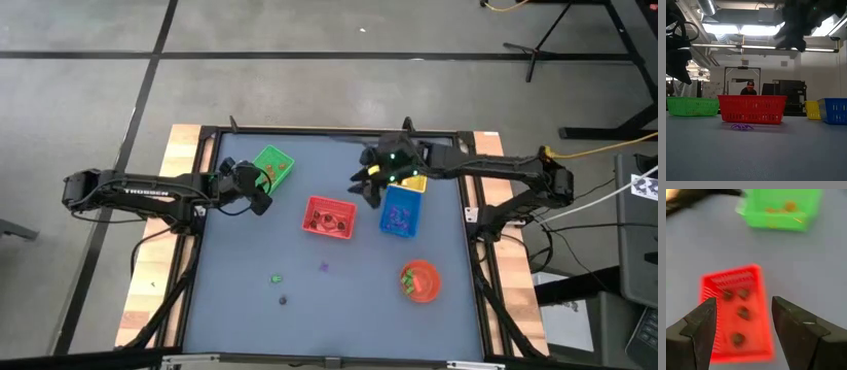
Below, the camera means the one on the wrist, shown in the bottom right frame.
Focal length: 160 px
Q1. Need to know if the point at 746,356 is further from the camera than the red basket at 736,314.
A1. No.

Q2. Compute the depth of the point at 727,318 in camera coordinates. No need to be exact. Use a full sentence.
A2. The point at 727,318 sits 31 centimeters from the camera.

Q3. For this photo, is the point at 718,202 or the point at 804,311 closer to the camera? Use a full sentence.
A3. Of the point at 718,202 and the point at 804,311, the lower depth value goes to the point at 804,311.

